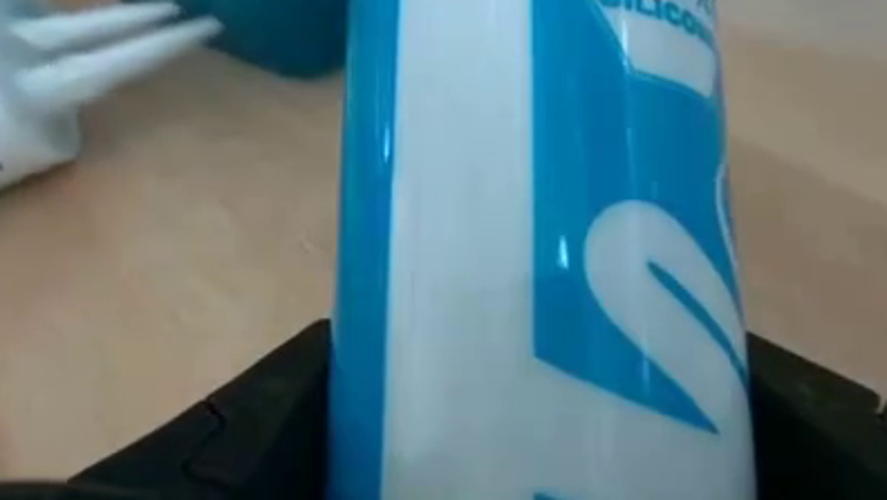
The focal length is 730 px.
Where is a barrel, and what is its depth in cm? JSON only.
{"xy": [536, 321], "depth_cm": 6.9}
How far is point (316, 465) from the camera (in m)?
0.078
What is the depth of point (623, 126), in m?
0.075
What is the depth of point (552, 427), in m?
0.066
